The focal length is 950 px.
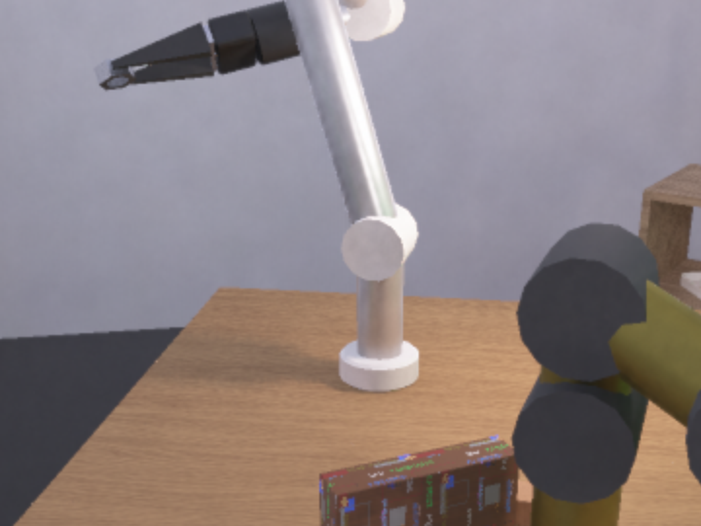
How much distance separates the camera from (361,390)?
113.9 centimetres

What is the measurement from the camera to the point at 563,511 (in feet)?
2.216

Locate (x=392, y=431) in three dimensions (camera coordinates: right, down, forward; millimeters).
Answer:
(46, 185, 1039)

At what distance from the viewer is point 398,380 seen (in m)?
1.130

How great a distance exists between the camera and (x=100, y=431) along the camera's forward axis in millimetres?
1049

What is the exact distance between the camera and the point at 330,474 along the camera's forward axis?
77.4 centimetres

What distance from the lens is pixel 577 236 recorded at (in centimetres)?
66.2

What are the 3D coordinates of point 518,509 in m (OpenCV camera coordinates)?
(0.154, 0.225, 0.854)

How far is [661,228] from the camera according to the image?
1818 mm

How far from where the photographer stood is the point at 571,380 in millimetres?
644

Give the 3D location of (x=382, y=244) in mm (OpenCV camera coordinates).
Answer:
(37, -21, 1081)

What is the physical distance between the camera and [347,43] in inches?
41.73
